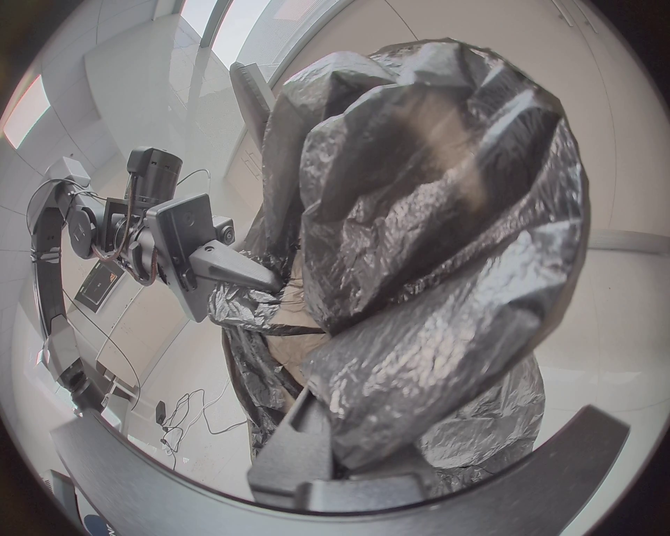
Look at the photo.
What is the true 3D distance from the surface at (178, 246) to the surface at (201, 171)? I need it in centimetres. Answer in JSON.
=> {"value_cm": 125.8}
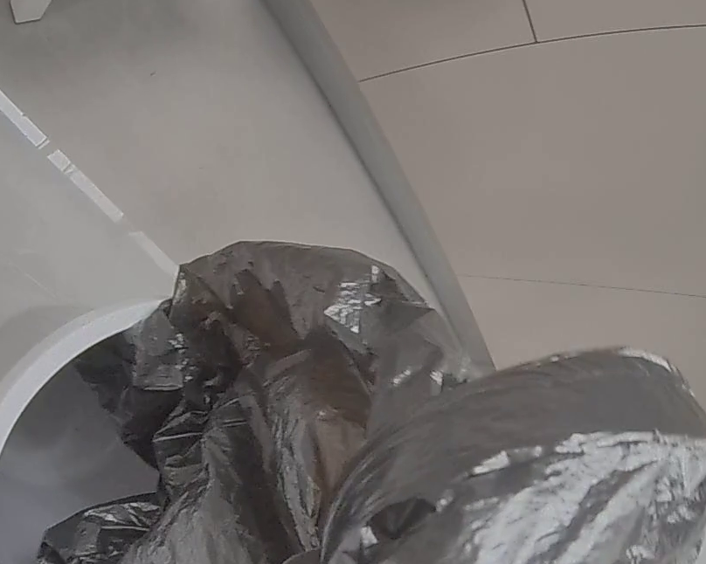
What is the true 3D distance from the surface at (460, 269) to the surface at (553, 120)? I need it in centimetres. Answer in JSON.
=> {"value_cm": 34.1}
